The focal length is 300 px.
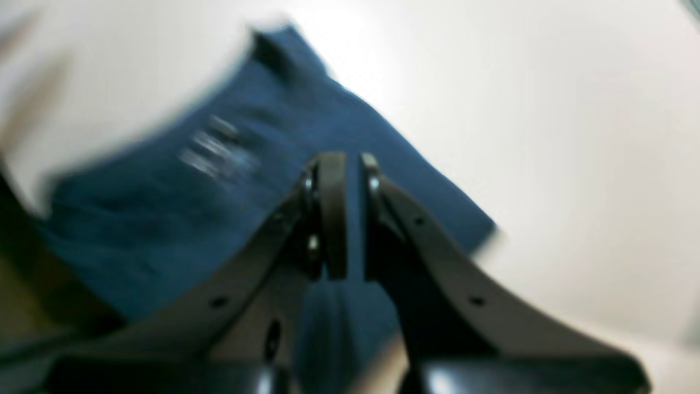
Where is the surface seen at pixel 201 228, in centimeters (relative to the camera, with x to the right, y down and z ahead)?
(-9.6, 2.0, 19.3)

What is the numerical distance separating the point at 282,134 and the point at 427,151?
11.0 centimetres

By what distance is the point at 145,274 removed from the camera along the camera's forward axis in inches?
7.26

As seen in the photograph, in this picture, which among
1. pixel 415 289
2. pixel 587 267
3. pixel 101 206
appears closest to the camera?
pixel 415 289

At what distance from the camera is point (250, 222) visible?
0.198m

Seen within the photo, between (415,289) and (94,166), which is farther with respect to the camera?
(94,166)

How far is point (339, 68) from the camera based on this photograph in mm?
229

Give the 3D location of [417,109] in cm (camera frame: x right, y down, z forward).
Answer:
(5.3, -7.0, 23.8)

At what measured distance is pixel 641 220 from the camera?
26.3 centimetres

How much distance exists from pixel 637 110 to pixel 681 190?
85mm

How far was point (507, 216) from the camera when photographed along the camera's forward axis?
0.783 ft

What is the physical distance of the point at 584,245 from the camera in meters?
0.248

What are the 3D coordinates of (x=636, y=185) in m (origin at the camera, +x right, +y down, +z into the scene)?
(0.258, -0.011, 0.267)

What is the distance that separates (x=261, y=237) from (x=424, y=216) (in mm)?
45

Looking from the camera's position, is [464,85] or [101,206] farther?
[464,85]

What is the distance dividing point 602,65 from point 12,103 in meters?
0.470

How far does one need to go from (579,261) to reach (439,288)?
25.3 centimetres

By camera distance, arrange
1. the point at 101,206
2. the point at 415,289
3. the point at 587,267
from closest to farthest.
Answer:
the point at 415,289, the point at 101,206, the point at 587,267

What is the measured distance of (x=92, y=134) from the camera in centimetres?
19.3

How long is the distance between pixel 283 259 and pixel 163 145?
0.171 metres

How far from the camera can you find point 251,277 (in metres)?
0.064

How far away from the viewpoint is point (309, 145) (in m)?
0.214

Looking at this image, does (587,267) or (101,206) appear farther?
(587,267)
